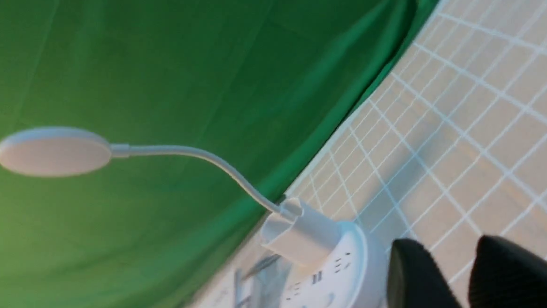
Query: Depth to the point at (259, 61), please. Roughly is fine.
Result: approximately 63 cm
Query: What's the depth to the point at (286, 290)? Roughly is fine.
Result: approximately 47 cm
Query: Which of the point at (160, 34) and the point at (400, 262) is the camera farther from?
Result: the point at (160, 34)
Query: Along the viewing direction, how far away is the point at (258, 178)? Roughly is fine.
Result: approximately 70 cm
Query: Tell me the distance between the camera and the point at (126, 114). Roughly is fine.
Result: approximately 65 cm
